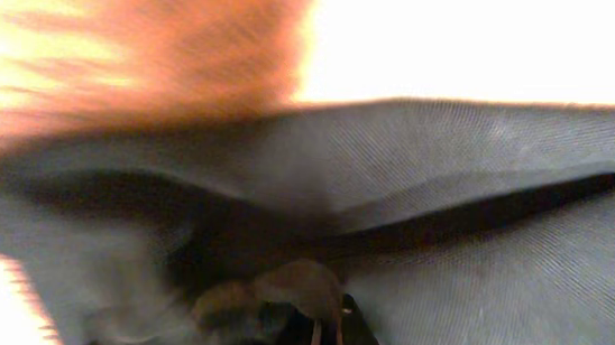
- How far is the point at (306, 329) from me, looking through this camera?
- 0.071 m
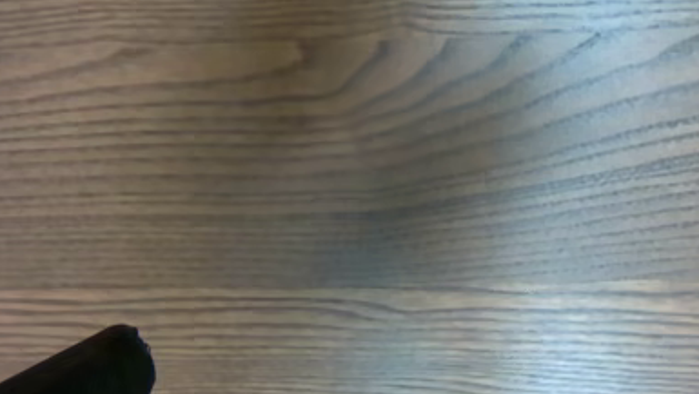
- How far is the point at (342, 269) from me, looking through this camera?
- 0.299 m
